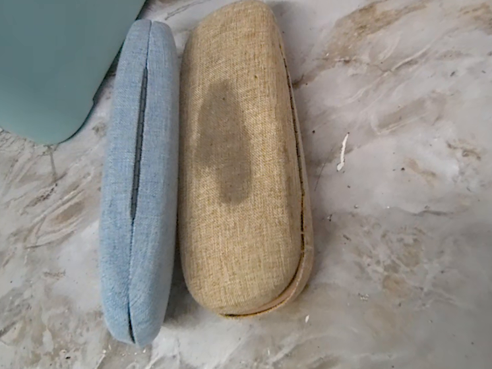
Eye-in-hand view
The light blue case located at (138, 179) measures 0.034 m across.
